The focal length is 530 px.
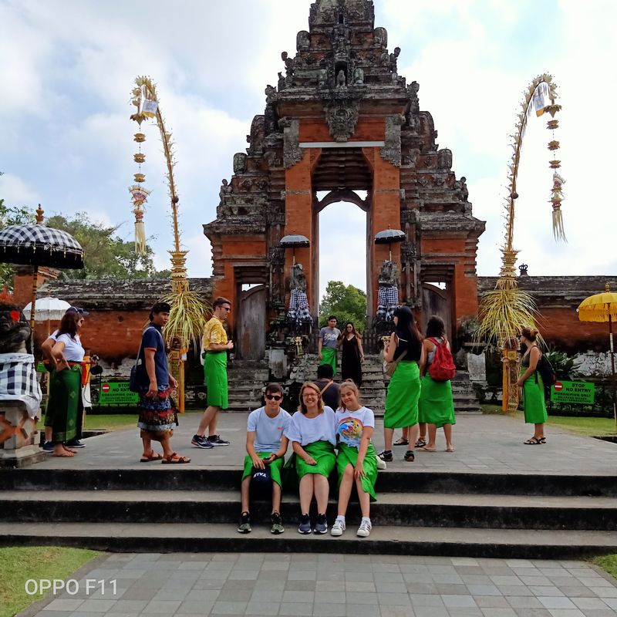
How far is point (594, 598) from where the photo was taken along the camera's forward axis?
3375 mm

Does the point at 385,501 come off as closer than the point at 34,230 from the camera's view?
Yes

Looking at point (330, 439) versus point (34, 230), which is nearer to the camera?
point (330, 439)

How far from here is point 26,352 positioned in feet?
18.3

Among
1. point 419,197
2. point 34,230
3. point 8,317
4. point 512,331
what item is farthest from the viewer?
point 419,197

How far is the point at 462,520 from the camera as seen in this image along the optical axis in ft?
14.7

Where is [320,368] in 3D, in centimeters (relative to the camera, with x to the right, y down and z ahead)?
(13, 65, 571)

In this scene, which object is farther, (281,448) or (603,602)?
(281,448)

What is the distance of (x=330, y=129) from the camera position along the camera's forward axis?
14133mm

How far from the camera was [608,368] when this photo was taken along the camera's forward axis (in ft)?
48.5

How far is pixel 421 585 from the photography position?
140 inches

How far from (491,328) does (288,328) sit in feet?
17.1

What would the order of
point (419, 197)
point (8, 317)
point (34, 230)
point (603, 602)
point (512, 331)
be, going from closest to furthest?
point (603, 602) < point (8, 317) < point (34, 230) < point (512, 331) < point (419, 197)

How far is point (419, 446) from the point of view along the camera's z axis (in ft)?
21.2

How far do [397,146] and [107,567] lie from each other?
12550 mm

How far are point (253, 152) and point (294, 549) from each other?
1401cm

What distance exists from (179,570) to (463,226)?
13.4 metres

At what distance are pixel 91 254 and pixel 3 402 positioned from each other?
92.7 feet

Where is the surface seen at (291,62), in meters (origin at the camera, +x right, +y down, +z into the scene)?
(-0.53, -7.49, 16.02)

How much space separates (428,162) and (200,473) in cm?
1348

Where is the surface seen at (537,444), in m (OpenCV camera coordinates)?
(3.05, 1.81, 6.98)

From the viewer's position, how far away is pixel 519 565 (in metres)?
3.93

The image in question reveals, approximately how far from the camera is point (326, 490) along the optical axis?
14.2ft
